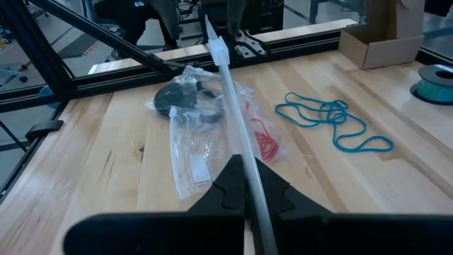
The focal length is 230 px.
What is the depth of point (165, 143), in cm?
35.5
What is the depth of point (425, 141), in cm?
29.8
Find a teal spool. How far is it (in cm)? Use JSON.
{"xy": [433, 89], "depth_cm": 34.7}
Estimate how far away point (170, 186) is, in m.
0.291
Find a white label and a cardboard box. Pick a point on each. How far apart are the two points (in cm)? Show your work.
White label: at (197, 161), depth ~ 31.3 cm
Cardboard box: at (381, 43), depth ~ 42.0 cm
Gap across the image ~ 38.2 cm
Depth gap = 42.0 - 31.3 = 10.7 cm
Straight-line distance = sqrt(gap across the image**2 + depth gap**2) = sqrt(38.2**2 + 10.7**2) = 39.7 cm
